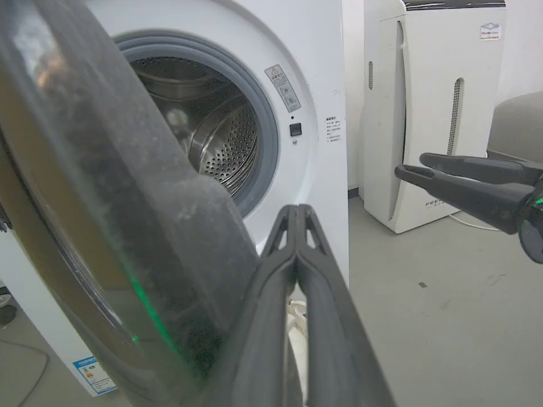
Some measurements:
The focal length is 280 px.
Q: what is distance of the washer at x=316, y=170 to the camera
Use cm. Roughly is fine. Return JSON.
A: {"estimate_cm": 52}
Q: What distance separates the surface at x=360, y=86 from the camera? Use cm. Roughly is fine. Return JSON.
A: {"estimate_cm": 100}
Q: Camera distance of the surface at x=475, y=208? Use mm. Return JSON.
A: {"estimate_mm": 151}
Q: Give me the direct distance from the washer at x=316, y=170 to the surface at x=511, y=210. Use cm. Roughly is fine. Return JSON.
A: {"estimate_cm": 40}
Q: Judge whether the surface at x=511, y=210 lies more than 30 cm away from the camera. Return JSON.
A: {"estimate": false}
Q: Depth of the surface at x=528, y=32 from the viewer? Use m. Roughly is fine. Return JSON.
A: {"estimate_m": 0.91}
